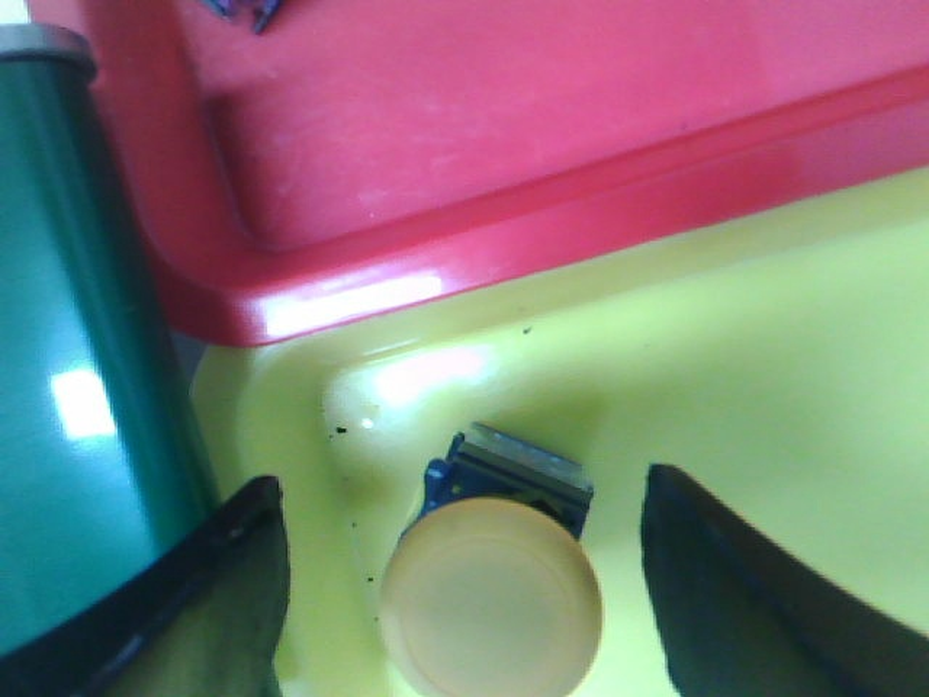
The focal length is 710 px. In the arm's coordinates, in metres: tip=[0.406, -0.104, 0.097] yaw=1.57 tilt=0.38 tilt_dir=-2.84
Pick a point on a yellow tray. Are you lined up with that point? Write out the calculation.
Yellow tray: at (749, 352)
Going straight down, the gripper lands at: (482, 516)
Offset right in the picture ≈ 0.064 m
Offset up in the picture ≈ 0.025 m
Picture right, in the arm's axes = (cos(yaw), sin(yaw)) = (cos(1.57), sin(1.57)) = (0.001, 1.000)
Picture up, in the arm's axes = (-sin(yaw), cos(yaw)) = (-1.000, 0.001)
Move = offset right · picture right + offset up · picture up = 0.064 · (0.001, 1.000) + 0.025 · (-1.000, 0.001) = (-0.025, 0.064) m
Target = tip + move = (0.406, -0.104) + (-0.025, 0.064) = (0.381, -0.040) m
Length of the move = √((-0.025)² + 0.064²) = 0.069 m
Lined up (within 0.02 m)? 0.069 ≥ 0.02, so no
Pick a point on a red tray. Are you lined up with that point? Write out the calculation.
Red tray: at (366, 159)
Going straight down, the gripper lands at: (482, 516)
Offset right in the picture ≈ -0.036 m
Offset up in the picture ≈ 0.079 m
Picture right, in the arm's axes = (cos(yaw), sin(yaw)) = (cos(1.57), sin(1.57)) = (0.001, 1.000)
Picture up, in the arm's axes = (-sin(yaw), cos(yaw)) = (-1.000, 0.001)
Move = offset right · picture right + offset up · picture up = -0.036 · (0.001, 1.000) + 0.079 · (-1.000, 0.001) = (-0.079, -0.036) m
Target = tip + move = (0.406, -0.104) + (-0.079, -0.036) = (0.327, -0.140) m
Length of the move = √((-0.079)² + (-0.036)²) = 0.087 m
Lined up (within 0.02 m)? 0.087 ≥ 0.02, so no
